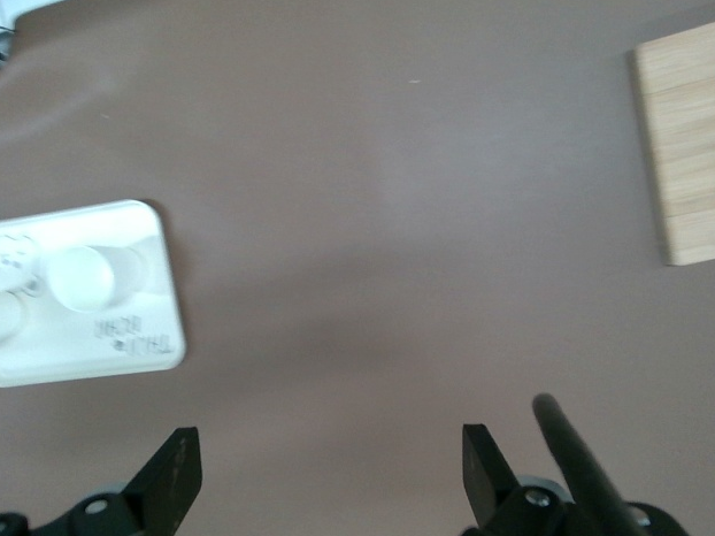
Q: Can the camera see the tray right now? Write 1 for yes and 0 for no.
A: 1
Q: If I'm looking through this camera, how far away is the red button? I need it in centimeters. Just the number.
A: not found
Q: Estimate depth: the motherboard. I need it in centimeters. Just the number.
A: no motherboard visible
